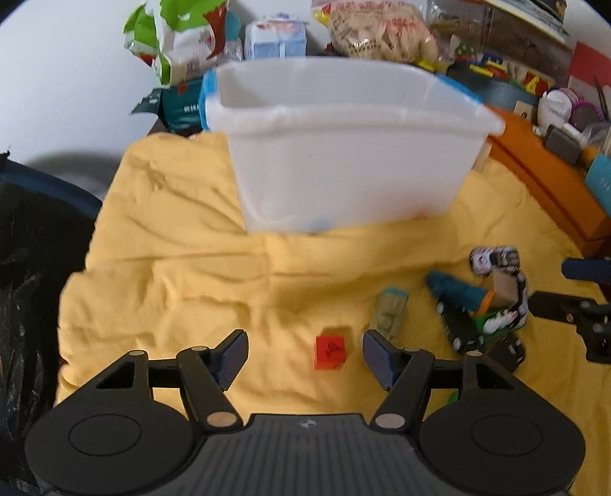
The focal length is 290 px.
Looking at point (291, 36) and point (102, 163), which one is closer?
point (291, 36)

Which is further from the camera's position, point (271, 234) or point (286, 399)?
point (271, 234)

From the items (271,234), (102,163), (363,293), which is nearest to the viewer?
(363,293)

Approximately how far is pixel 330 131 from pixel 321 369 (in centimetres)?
17.2

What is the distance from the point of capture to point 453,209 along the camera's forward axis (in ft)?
1.050

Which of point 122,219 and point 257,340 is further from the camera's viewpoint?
point 122,219

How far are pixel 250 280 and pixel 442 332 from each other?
170mm

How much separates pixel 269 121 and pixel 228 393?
18.7 centimetres

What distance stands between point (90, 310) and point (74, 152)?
0.736 m

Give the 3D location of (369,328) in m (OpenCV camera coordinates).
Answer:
(0.049, 0.044, 0.214)

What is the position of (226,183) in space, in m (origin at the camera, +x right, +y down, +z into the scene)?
(-0.097, -0.109, 0.330)

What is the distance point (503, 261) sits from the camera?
24.7 cm

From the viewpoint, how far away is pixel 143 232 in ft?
0.871

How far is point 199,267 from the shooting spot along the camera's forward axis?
0.771 ft

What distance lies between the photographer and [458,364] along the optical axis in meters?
0.087

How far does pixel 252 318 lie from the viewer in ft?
0.719

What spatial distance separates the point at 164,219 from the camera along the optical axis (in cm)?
27.7

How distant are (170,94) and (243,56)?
17.0cm

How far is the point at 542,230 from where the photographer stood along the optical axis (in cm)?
29.4

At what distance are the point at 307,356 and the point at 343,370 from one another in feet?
0.097

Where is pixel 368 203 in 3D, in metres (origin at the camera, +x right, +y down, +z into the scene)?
(0.061, -0.066, 0.266)

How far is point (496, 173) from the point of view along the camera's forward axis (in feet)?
1.246

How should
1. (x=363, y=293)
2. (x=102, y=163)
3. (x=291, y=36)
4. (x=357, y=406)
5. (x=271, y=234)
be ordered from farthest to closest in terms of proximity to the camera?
(x=102, y=163) → (x=291, y=36) → (x=271, y=234) → (x=363, y=293) → (x=357, y=406)
